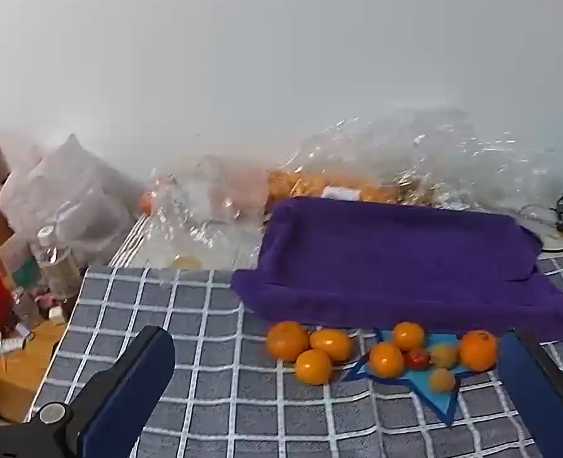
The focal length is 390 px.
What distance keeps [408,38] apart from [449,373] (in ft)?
1.661

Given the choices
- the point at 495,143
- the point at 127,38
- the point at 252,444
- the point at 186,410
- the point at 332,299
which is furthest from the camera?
the point at 127,38

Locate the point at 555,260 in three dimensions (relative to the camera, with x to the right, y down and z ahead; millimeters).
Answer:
(387, 49, 453)

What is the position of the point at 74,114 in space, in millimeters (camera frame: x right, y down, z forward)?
(-423, -223, 679)

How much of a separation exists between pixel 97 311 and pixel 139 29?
1.544ft

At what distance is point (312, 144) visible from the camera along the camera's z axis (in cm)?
60.4

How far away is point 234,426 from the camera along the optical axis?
0.306 m

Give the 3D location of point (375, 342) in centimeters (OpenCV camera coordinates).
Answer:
(9.4, 11.8, 38.1)

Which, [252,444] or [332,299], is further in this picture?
[332,299]

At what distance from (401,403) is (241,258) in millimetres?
280

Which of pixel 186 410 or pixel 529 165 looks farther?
pixel 529 165

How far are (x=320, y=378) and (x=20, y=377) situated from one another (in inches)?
21.93

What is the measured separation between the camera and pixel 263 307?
40.2cm

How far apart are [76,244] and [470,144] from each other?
2.274ft

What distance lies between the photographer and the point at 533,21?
49.4 cm

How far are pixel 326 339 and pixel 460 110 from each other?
47.4 centimetres

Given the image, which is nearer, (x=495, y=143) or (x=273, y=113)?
(x=495, y=143)

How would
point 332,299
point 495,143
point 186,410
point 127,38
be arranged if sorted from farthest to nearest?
point 127,38, point 495,143, point 332,299, point 186,410

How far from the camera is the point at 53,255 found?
0.529 m

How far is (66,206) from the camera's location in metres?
0.594

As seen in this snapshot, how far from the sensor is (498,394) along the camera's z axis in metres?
0.306

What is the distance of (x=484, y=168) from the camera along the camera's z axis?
0.570m

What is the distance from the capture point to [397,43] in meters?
0.560
